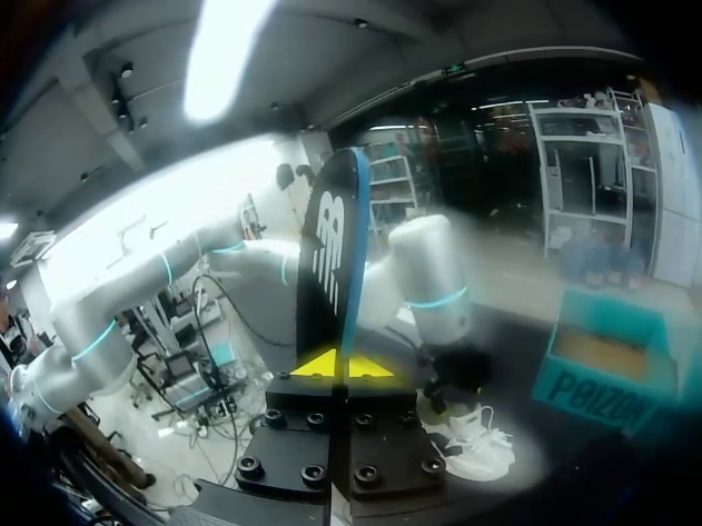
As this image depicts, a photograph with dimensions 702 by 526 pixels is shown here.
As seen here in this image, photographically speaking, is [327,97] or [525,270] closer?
[525,270]

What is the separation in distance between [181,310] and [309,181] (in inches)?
145.50

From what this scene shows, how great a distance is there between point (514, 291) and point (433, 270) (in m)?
2.177

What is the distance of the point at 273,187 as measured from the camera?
14.741 feet

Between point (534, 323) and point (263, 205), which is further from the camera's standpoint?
point (263, 205)

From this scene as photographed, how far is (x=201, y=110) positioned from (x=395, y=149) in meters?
3.179

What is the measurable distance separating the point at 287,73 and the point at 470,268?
13.209 ft

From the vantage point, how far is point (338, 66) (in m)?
2.968

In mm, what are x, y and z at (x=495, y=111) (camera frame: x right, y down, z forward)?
(2277, -2364, 2583)

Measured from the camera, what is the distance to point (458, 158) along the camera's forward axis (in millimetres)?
3487

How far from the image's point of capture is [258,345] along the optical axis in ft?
3.033

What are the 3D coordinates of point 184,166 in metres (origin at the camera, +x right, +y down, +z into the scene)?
(-3.066, -1.803, 3.265)

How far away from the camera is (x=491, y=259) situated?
8.439 ft

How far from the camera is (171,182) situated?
3.163m

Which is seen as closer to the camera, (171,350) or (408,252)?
(408,252)

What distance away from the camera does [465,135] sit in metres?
3.179

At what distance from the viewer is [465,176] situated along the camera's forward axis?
356.7 centimetres
